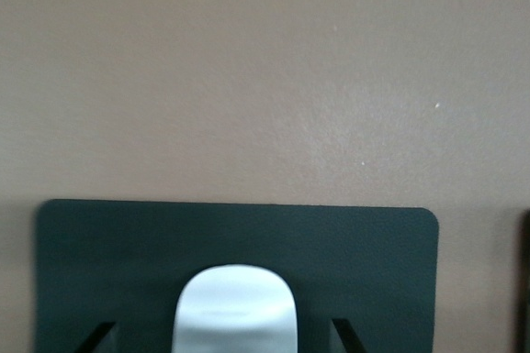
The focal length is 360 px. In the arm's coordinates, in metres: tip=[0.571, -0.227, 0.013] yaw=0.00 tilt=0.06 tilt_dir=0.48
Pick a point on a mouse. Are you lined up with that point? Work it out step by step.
Mouse: at (232, 336)
Spot straight below the gripper: (226, 322)
Gap right in the picture ≈ 0.003 m
Gap up in the picture ≈ -0.006 m
Picture right, in the arm's axes = (cos(yaw), sin(yaw)) = (cos(0.00), sin(0.00)) = (1.000, 0.000)
Picture up, in the arm's axes = (-sin(yaw), cos(yaw)) = (0.000, 1.000)
Move = gap right × picture right + gap up × picture up = 0.003 × (1.000, 0.000) + (-0.006) × (0.000, 1.000) = (0.003, -0.006) m
Target = tip + move = (0.571, -0.227) + (0.003, -0.006) = (0.574, -0.233) m
Distance to move = √(0.003² + (-0.006)²) = 0.007 m
Lined up (within 0.02 m)? 0.007 < 0.02, so yes
